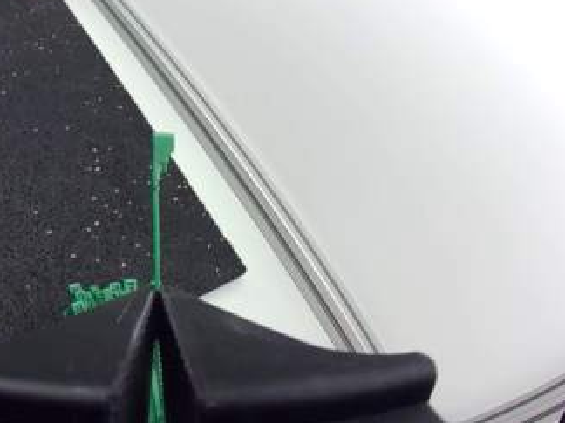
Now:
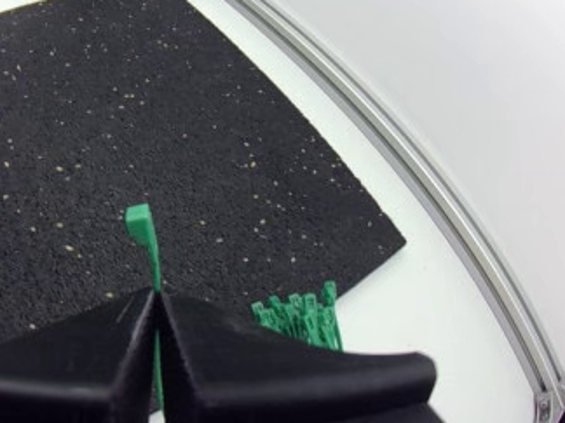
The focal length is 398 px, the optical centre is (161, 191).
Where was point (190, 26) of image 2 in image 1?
[69, 37]
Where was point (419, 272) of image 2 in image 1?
[258, 300]
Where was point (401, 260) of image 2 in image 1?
[240, 286]
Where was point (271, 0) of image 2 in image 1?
[153, 32]
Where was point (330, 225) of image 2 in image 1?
[166, 239]
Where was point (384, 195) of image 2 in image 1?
[227, 222]
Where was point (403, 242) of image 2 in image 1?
[243, 270]
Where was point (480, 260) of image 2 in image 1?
[324, 297]
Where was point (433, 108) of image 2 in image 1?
[289, 149]
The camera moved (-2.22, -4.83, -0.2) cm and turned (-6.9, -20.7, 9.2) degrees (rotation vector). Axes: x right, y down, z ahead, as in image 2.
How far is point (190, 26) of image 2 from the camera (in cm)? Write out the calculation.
Match in image 1: (69, 37)
Lens distortion: too large to triangulate
Depth by eye ≈ 56.5 cm
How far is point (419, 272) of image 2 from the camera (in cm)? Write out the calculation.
Match in image 1: (258, 300)
Lens distortion: too large to triangulate
Depth by eye ≈ 38.7 cm
